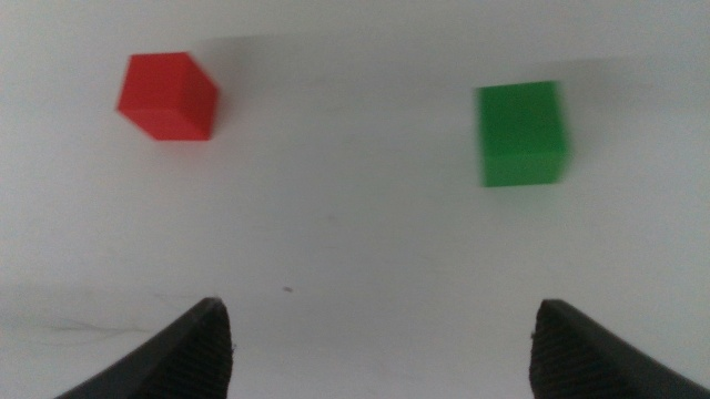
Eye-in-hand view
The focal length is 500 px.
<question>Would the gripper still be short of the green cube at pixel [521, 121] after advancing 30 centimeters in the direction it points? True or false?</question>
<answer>False.</answer>
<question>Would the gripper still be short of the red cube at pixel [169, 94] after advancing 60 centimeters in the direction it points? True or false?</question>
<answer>False.</answer>
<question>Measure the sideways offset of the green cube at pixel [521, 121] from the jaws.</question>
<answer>Best guess: 9.5 centimeters to the right.</answer>
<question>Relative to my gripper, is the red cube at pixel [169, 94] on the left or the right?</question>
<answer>Left, as far as I can tell.</answer>
